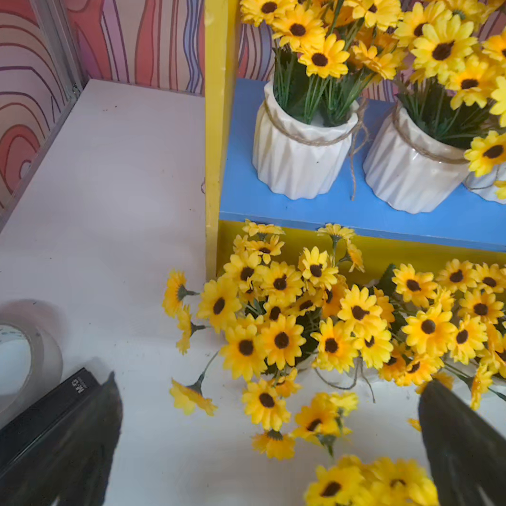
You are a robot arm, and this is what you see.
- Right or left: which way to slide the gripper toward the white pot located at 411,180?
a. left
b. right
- b
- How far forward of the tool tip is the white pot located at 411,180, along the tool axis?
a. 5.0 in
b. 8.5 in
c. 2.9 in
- b
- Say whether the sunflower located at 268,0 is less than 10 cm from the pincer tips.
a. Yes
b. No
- b
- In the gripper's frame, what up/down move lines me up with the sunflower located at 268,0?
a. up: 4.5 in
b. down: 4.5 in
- a
